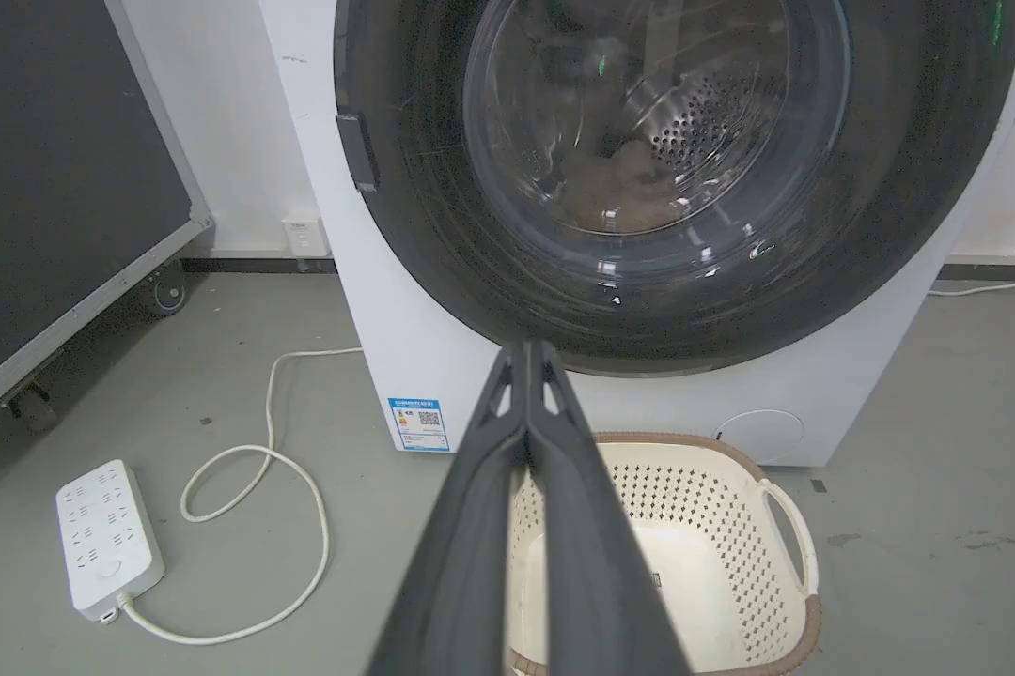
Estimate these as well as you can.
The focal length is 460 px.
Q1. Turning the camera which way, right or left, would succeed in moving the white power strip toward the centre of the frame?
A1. left

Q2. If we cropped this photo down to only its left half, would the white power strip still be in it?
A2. yes

